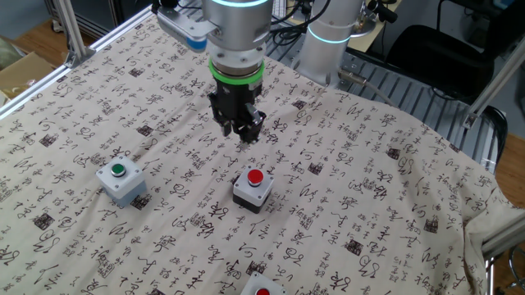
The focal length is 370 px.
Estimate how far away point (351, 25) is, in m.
0.997
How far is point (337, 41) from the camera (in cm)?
101.9
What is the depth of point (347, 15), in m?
0.958
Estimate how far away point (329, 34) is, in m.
1.002
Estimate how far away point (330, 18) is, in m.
0.965
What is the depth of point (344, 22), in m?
0.973
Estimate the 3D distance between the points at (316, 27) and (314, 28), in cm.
0.8
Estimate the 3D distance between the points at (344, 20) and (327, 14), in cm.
4.8
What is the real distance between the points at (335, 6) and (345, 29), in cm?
7.9
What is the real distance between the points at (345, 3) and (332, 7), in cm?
3.4
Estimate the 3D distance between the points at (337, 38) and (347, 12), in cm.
7.8
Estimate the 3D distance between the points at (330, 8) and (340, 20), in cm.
4.0
